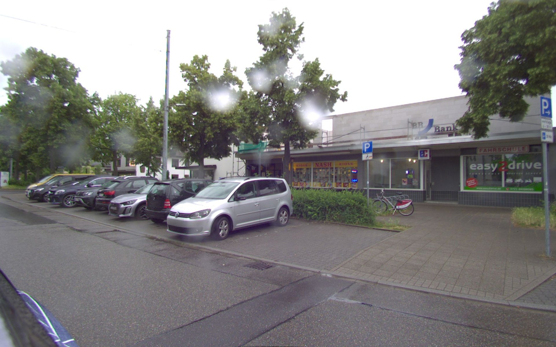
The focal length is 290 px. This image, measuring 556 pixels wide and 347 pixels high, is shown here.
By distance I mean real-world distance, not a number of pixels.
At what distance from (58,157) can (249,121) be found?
23962mm

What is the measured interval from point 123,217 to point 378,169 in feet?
62.5

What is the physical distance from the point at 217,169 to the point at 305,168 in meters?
16.1

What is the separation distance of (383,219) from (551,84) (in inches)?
256

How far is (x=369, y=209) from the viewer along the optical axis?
9986mm

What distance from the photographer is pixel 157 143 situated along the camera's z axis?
97.8 ft

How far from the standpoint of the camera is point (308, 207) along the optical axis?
10872 millimetres

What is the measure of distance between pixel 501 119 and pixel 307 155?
12.0 meters

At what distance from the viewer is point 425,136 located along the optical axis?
17.0 metres

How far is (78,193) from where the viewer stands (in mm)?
14193

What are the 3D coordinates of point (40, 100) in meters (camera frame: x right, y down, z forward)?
(-21.12, -6.39, 26.22)

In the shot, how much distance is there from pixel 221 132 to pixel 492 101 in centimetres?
1817

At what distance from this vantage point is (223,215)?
784cm

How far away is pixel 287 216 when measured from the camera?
975 cm

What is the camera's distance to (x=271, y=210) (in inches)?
354

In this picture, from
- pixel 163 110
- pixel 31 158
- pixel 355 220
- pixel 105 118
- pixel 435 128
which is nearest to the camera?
pixel 355 220

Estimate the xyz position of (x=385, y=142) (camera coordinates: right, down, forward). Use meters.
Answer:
(7.12, -1.83, 18.43)

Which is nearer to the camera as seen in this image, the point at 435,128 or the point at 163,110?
the point at 435,128

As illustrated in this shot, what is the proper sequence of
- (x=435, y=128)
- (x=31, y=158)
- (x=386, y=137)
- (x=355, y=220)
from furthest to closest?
(x=31, y=158) → (x=386, y=137) → (x=435, y=128) → (x=355, y=220)

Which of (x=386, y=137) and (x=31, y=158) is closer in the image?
(x=386, y=137)

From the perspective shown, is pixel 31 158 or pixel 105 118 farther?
pixel 31 158

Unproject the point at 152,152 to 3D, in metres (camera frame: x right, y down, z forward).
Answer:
(-11.96, -1.95, 28.60)

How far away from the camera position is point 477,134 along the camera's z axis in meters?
15.5
